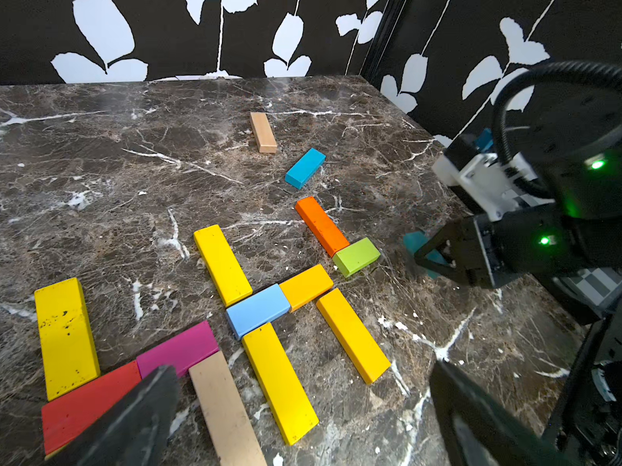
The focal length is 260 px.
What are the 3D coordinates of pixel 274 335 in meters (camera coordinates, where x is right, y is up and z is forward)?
(-0.036, -0.093, 0.256)

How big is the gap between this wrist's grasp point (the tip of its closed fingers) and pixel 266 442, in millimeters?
171

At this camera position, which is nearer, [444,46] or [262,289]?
[262,289]

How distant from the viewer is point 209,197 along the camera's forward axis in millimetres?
346

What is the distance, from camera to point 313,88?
63.0 centimetres

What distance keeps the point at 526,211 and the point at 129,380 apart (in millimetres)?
363

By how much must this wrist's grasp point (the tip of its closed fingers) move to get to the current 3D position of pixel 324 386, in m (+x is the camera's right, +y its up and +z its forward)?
(0.016, -0.091, 0.161)

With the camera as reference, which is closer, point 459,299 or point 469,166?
point 469,166

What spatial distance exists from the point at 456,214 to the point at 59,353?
0.560 meters

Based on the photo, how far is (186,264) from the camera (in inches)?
11.20

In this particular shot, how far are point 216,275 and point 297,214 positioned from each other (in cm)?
14.7

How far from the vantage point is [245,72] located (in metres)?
0.596

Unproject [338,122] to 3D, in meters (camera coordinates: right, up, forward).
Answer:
(0.057, 0.227, 0.568)

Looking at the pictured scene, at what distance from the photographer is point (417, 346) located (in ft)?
1.025

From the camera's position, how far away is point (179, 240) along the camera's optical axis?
0.298m

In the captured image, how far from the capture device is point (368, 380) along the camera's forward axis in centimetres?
26.4

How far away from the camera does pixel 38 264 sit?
0.240 meters

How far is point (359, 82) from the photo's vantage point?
73.2 centimetres

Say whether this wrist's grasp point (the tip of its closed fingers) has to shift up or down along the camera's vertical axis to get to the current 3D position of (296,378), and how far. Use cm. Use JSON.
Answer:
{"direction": "down", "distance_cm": 7.5}

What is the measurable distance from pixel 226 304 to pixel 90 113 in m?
0.353

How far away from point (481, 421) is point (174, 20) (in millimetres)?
630

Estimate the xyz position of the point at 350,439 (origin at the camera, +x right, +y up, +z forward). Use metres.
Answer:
(0.034, -0.172, 0.240)

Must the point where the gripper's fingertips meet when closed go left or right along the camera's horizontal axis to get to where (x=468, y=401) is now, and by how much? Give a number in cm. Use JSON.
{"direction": "right", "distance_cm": 4.9}

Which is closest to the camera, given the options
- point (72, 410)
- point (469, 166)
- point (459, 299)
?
point (72, 410)

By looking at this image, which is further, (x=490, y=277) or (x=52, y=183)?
(x=52, y=183)

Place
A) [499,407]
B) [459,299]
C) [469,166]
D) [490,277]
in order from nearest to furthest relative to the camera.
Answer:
1. [499,407]
2. [490,277]
3. [469,166]
4. [459,299]

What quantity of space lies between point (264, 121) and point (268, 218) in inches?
7.89
